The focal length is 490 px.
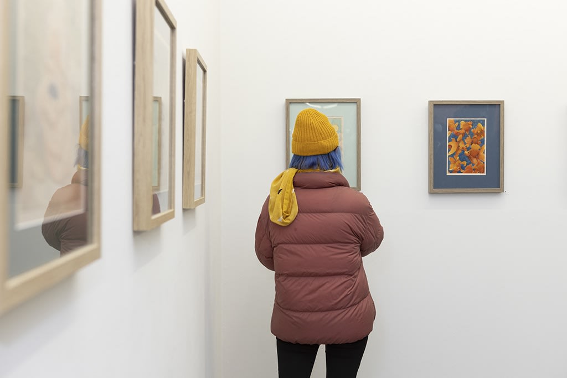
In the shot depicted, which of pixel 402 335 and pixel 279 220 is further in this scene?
pixel 402 335

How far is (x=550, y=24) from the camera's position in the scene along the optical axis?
2.74 meters

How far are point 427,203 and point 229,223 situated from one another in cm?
111

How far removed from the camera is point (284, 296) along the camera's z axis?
1.97 metres

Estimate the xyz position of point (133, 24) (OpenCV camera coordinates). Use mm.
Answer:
(-300, -329, 975)

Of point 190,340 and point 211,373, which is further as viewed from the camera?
point 211,373

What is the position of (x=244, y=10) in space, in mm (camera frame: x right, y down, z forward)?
(-215, -984, 2691)

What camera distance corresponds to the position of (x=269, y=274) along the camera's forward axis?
2.76 m

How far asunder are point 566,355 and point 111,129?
2927 millimetres

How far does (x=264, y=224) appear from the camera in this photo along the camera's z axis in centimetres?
204

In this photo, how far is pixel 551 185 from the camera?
9.07 feet

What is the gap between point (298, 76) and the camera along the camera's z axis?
270 centimetres

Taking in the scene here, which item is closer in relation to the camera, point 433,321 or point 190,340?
point 190,340

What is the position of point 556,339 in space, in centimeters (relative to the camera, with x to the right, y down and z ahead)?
(156, 86, 279)

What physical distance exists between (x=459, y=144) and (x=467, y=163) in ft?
0.37

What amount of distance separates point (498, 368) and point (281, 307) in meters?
1.55

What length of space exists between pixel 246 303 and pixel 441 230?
1.17 metres

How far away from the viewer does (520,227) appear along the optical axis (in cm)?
276

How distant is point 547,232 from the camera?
2770mm

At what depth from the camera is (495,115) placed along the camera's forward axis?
107 inches

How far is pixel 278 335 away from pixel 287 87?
1.36 m
